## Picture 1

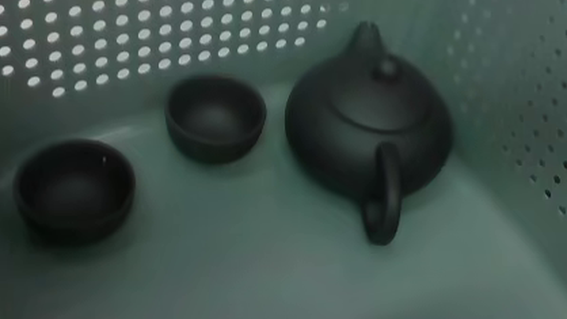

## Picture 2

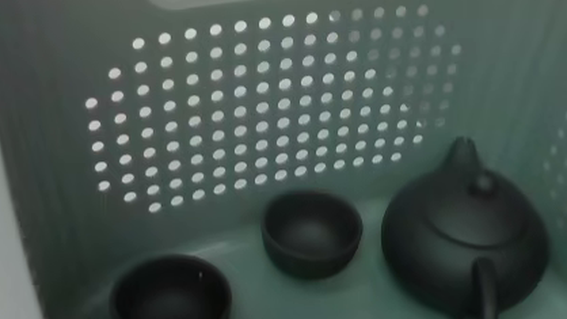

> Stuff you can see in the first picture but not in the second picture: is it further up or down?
Down.
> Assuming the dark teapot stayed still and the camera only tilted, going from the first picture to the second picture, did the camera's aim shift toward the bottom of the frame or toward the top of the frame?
Toward the top of the frame.
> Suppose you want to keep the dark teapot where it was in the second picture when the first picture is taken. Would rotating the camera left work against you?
No.
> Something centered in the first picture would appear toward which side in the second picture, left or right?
Right.
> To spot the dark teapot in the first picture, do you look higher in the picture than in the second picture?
Yes.
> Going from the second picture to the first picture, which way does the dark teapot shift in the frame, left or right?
Left.
